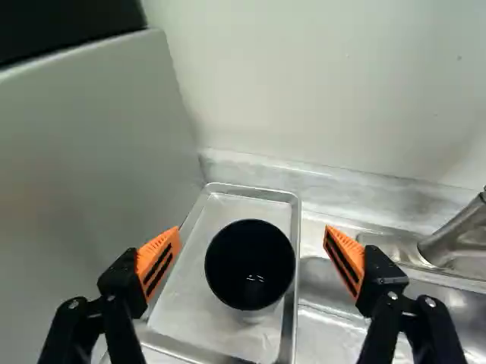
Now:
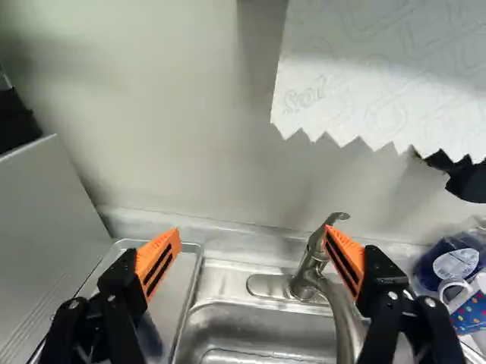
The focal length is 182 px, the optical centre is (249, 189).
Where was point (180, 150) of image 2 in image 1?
[300, 59]
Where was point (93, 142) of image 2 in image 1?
[192, 59]
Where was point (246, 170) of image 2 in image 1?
[391, 86]
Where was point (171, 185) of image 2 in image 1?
[273, 116]
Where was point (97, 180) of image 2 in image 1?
[189, 114]
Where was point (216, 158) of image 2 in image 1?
[350, 69]
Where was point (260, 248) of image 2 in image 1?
[370, 203]
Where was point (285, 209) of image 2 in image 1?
[427, 151]
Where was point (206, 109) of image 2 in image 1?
out of view
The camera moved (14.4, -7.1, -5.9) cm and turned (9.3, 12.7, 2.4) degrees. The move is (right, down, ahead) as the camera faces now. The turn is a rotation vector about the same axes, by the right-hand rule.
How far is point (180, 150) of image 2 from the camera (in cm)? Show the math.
Match in image 1: (300, 59)
Lens distortion: small
Without the rotation = (300, 59) rotated by (-9.3, -12.7, -2.4) degrees = (251, 102)
Parallax in x = 251 - 180 = 71 px
Pixels from centre = 251 - 249 = 2 px
Depth = (focal length * move right - pixels from centre * move ahead) / parallax = (182 * 14.4 - 2 * (-5.9)) / 71 = (2620.8 - (-11.8)) / 71 = 2632.6 / 71 = 37.1 cm
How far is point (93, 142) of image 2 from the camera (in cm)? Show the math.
Match in image 1: (192, 59)
Lens distortion: small
Without the rotation = (192, 59) rotated by (-9.3, -12.7, -2.4) degrees = (147, 93)
Parallax in x = 147 - 93 = 54 px
Pixels from centre = 147 - 249 = -102 px
Depth = (focal length * move right - pixels from centre * move ahead) / parallax = (182 * 14.4 - (-102) * (-5.9)) / 54 = (2620.8 - 601.8) / 54 = 2019 / 54 = 37.4 cm
